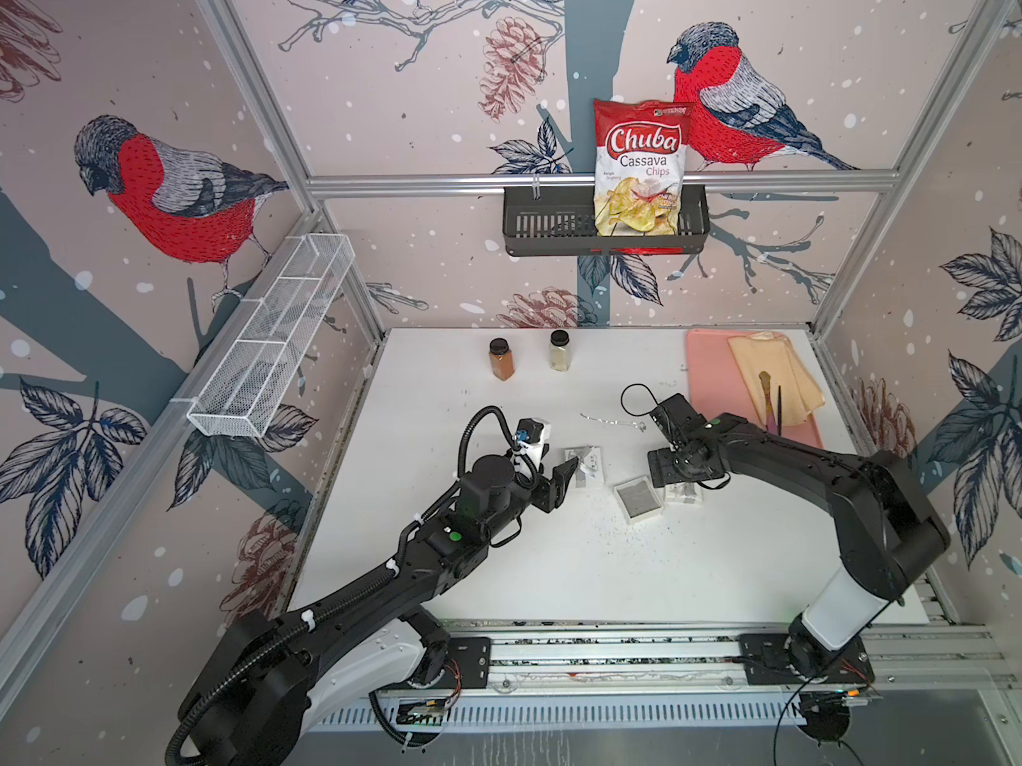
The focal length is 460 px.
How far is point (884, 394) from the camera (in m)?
1.015
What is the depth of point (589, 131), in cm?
88.6
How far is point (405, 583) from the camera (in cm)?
52.8
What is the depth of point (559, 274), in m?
1.148
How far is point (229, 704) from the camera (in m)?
0.423
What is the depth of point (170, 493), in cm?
65.5
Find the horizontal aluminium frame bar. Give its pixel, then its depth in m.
(821, 181), 0.935 m
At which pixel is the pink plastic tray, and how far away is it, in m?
(720, 381), 1.108 m
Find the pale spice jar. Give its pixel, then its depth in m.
(559, 349), 1.085 m
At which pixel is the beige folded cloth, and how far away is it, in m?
(760, 352), 1.163 m
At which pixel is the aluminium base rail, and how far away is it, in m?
(973, 659), 0.759 m
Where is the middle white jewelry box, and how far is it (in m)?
(589, 473), 0.917 m
